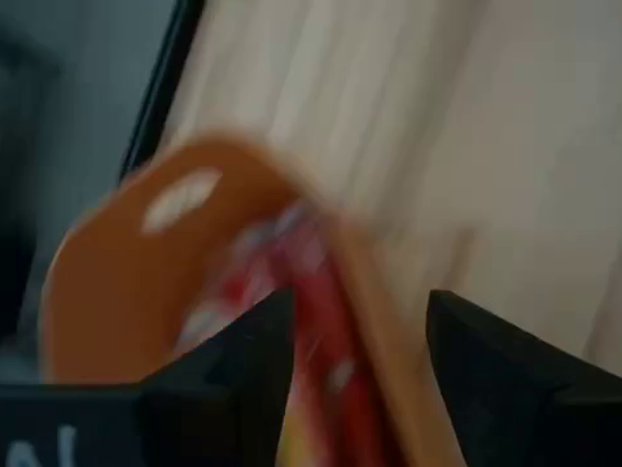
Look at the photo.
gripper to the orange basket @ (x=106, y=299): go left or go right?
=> left
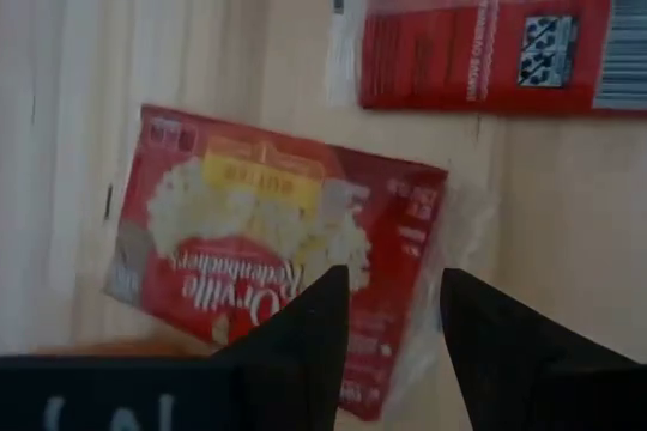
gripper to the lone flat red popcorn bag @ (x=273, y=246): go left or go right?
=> left
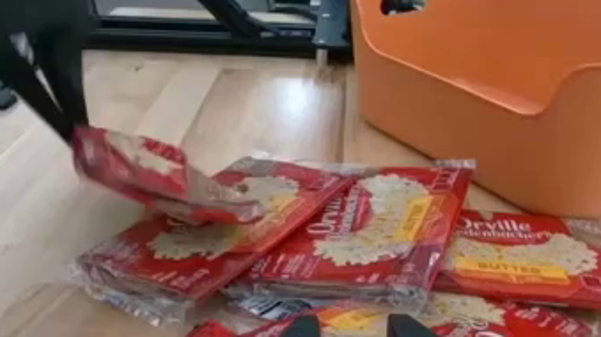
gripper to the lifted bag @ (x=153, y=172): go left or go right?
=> left
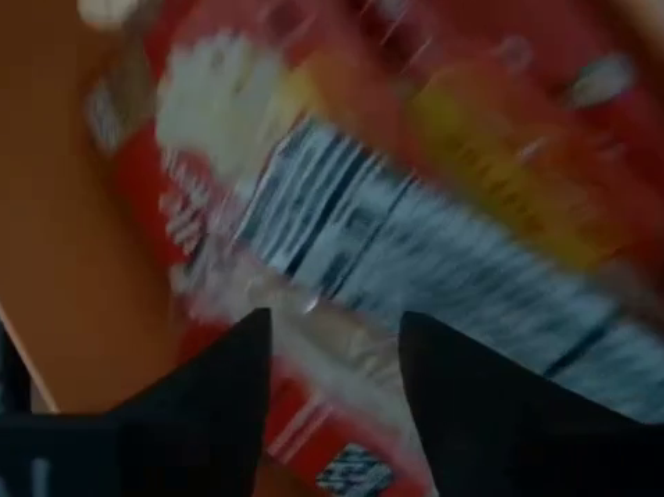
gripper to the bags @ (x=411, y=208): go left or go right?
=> right
